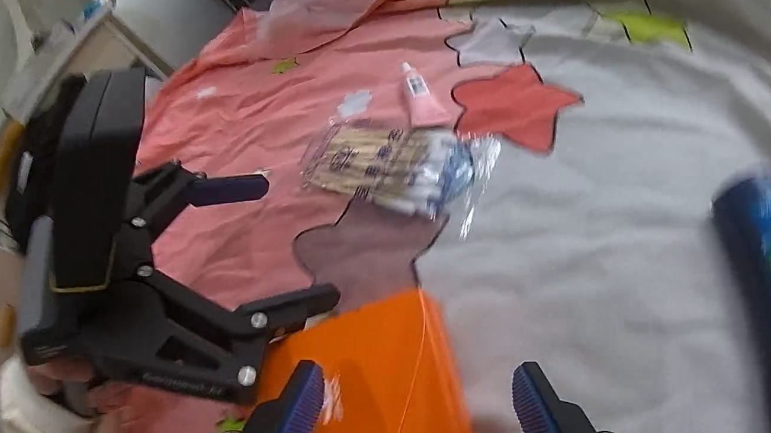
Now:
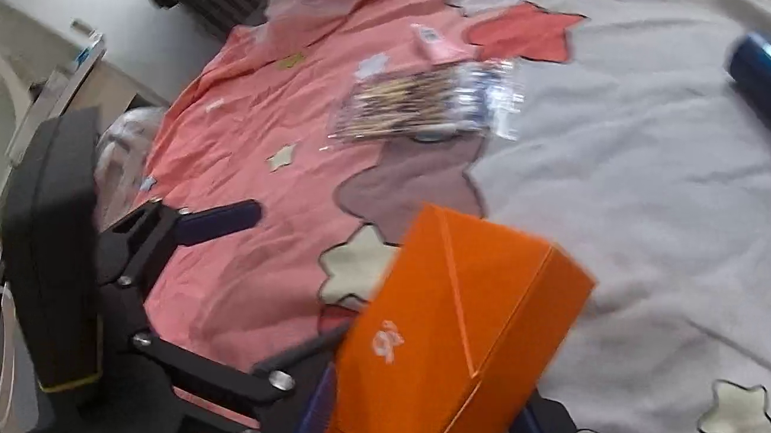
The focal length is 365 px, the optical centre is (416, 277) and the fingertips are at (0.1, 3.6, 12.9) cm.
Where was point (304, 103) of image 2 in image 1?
[284, 127]
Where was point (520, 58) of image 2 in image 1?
[500, 137]
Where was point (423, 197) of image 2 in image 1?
[369, 275]
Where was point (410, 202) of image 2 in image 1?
[357, 276]
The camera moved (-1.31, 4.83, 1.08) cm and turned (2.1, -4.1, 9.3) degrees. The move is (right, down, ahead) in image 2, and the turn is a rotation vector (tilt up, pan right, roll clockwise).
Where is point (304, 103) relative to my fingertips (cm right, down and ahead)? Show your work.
Match in image 1: (284, 127)
Lens distortion: too large to triangulate
Estimated depth ≈ 27.0 cm
Right of the camera ≈ -9.4 cm
Down from the camera ≈ -14.5 cm
Offset = (right, down, depth) − fingertips = (-9.4, -14.5, 27.0) − (0.1, 3.6, 12.9) = (-9.5, -18.1, 14.1) cm
Would the fingertips close on that exact spot? no
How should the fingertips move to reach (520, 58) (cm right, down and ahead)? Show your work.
Match in image 1: (500, 137)
Lens distortion: too large to triangulate
Estimated depth ≈ 17.7 cm
Right of the camera ≈ 6.0 cm
Down from the camera ≈ -12.6 cm
Offset = (right, down, depth) − fingertips = (6.0, -12.6, 17.7) − (0.1, 3.6, 12.9) = (5.9, -16.2, 4.8) cm
Would the fingertips close on that exact spot? no
